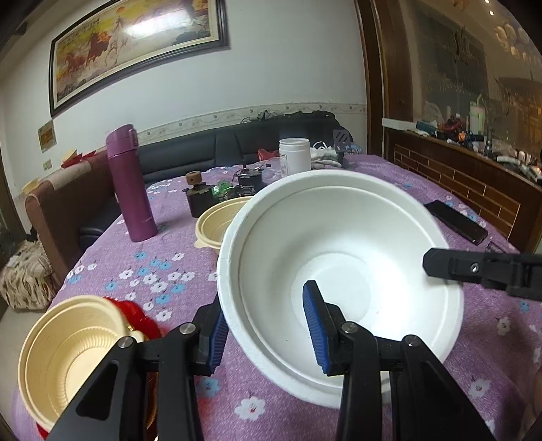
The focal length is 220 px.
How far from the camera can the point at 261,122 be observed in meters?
1.559

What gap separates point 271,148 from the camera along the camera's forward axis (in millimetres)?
1530

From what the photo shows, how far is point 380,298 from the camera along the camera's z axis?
0.136m

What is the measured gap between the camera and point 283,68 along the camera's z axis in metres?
1.486

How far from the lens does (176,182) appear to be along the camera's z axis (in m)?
0.692

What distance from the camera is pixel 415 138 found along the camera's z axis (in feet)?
3.412

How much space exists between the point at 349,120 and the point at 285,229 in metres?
2.001

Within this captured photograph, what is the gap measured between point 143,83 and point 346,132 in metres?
1.742

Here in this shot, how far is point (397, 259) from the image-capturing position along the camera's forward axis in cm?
14.4

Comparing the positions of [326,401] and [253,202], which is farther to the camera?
[253,202]

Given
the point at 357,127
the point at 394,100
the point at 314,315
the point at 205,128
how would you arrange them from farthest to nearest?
the point at 357,127 → the point at 205,128 → the point at 394,100 → the point at 314,315

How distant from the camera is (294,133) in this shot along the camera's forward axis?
1.546 m

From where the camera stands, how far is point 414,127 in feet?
3.541

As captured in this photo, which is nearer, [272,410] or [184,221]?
[272,410]

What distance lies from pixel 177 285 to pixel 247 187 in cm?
29.1

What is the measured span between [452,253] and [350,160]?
69.0cm

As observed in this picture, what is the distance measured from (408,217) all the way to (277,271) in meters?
0.107

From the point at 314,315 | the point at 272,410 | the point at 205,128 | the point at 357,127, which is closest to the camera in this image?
the point at 314,315

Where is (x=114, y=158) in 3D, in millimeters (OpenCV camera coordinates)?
(-287, -118, 310)

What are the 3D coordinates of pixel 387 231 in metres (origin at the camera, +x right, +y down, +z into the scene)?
(0.091, 0.008, 0.151)

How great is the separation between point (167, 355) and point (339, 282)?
12.6 cm

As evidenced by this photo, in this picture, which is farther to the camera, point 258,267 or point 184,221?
point 184,221

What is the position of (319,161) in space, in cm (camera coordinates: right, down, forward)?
(15.5, -18.6, 65.5)
